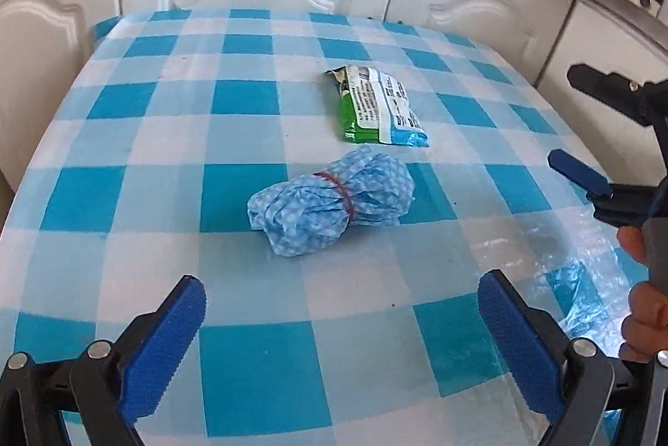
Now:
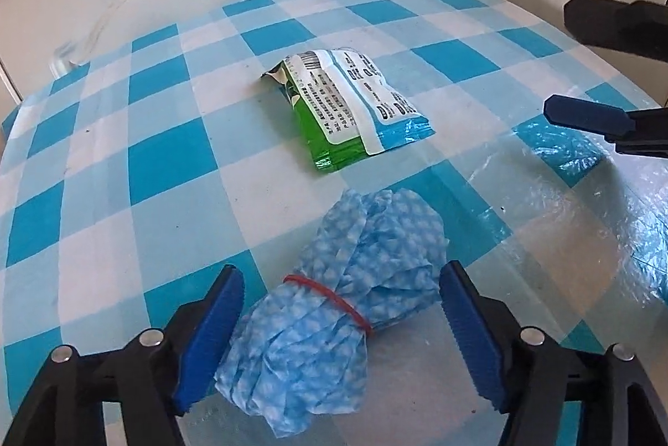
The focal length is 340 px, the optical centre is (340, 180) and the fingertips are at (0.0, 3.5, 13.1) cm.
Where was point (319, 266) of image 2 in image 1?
[337, 171]
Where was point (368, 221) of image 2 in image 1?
[372, 160]
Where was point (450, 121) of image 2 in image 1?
[443, 144]
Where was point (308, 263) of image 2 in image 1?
[330, 169]
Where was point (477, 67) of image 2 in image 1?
[478, 121]
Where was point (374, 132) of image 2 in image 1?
[388, 130]
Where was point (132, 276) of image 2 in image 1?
[198, 152]
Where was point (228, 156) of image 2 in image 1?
[288, 110]
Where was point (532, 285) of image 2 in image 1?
[460, 252]
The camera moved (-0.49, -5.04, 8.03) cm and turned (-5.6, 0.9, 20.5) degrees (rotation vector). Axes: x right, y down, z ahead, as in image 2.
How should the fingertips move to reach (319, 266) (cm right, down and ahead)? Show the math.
Match in image 1: (337, 171)
Lens distortion: small
With the camera's turn undone = (337, 171) rotated by (5.6, -0.9, -20.5) degrees = (323, 141)
Shift in y = 141 - 266 = -125 px
Pixels from centre = 141 - 180 = -39 px
Depth = (focal length · move down - pixels from centre · move ahead) / shift = (340 · (-5.04) - (-39) · 8.03) / (-125) = (-1713.6 - (-313.17)) / (-125) = -1400.43 / (-125) = 11.2 cm
Right of the camera = (x - centre x) · depth / focal length = (319 - 340) · 11.2 / 340 = -0.7 cm
Down from the camera = (y - centre y) · depth / focal length = (266 - 180) · 11.2 / 340 = 2.8 cm
Offset = (right, down, depth) - fingertips = (-0.7, 2.8, 11.2) - (0.0, 3.5, 13.1) = (-0.7, -0.7, -1.9) cm
Is that point where the fingertips would close? maybe
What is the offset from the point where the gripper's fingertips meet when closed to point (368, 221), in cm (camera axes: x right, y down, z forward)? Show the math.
Match in image 1: (372, 160)
Lens distortion: small
With the camera's turn undone = (372, 160) rotated by (5.6, -0.9, -20.5) degrees = (352, 118)
Shift in y = 118 - 221 = -103 px
Pixels from centre = 118 - 180 = -62 px
Depth = (focal length · move down - pixels from centre · move ahead) / shift = (340 · (-5.04) - (-62) · 8.03) / (-103) = (-1713.6 - (-497.86)) / (-103) = -1215.74 / (-103) = 11.8 cm
Right of the camera = (x - centre x) · depth / focal length = (368 - 340) · 11.8 / 340 = 1.0 cm
Down from the camera = (y - centre y) · depth / focal length = (221 - 180) · 11.8 / 340 = 1.4 cm
Offset = (right, down, depth) - fingertips = (1.0, 1.4, 11.8) - (0.0, 3.5, 13.1) = (1.0, -2.1, -1.3) cm
Is that point where the fingertips would close? no
